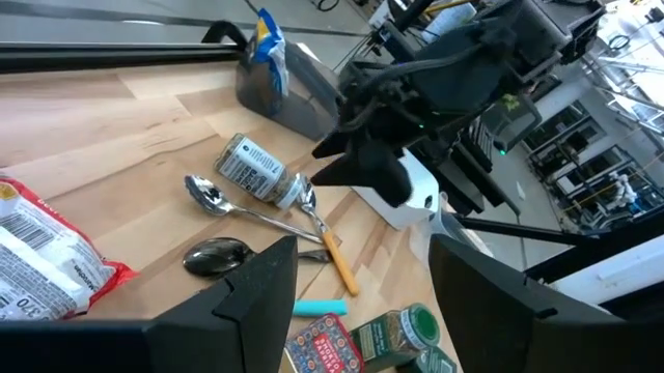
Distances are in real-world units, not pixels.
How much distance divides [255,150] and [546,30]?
0.328 meters

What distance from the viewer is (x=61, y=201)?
28.3 centimetres

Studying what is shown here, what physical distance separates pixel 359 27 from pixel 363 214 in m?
5.055

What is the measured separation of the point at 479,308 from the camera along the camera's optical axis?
7.6cm

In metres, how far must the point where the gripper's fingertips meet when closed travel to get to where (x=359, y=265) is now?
0.400

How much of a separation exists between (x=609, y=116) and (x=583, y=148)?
1.495ft

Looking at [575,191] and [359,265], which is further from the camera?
[575,191]

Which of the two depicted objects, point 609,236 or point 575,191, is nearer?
point 609,236

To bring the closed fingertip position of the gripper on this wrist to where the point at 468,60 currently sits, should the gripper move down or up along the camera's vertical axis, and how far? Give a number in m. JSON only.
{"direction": "up", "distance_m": 0.118}

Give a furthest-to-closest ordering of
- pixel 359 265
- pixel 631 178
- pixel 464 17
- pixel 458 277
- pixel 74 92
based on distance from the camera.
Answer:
pixel 631 178
pixel 464 17
pixel 359 265
pixel 74 92
pixel 458 277

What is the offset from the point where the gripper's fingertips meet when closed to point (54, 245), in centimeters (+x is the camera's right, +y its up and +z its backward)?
(-20.6, -2.0, -12.2)

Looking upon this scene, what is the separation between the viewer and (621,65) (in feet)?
12.930

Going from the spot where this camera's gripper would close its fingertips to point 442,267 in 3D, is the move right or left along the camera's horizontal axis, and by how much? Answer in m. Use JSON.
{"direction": "right", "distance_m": 0.020}

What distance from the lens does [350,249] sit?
506 mm

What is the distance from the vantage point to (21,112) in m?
0.304

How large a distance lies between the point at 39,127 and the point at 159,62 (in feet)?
0.652

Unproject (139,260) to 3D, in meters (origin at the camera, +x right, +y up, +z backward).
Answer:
(-0.174, -0.063, -0.297)

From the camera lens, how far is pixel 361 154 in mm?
305

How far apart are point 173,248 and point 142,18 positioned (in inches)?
83.33

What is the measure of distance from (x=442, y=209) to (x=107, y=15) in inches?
78.35

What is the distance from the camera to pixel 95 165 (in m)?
0.321

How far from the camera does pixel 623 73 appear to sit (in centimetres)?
395.5

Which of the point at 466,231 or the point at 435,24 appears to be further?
the point at 435,24

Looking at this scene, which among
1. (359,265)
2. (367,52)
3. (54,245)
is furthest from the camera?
(367,52)

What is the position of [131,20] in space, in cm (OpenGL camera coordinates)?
(-112.7, 93.9, -184.0)

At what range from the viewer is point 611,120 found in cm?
408.9

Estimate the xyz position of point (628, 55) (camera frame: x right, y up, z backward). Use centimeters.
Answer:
(342.5, 157.1, -388.8)
